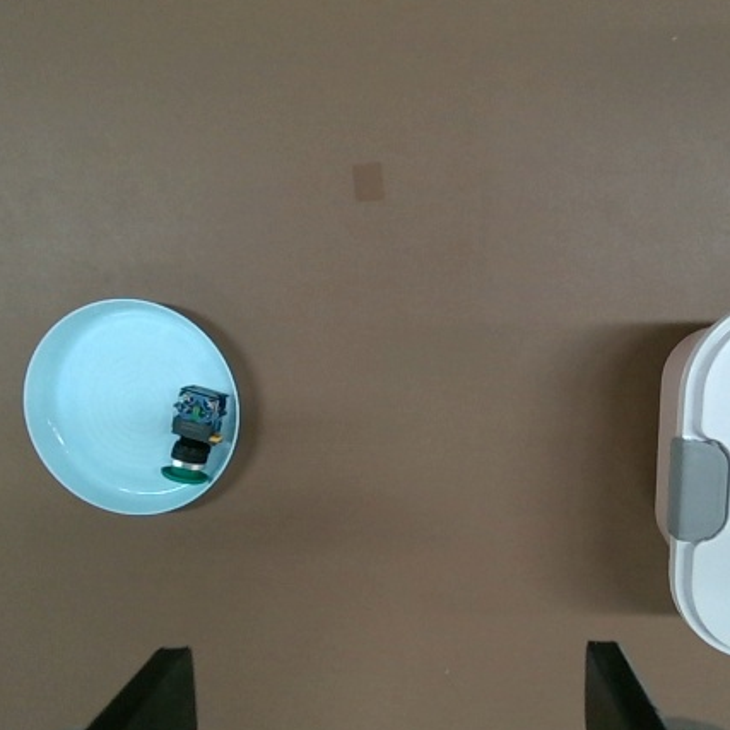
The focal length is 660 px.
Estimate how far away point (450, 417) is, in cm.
56.6
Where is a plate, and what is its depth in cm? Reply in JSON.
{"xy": [110, 371], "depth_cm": 56.9}
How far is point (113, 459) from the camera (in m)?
0.582
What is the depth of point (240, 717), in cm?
61.8
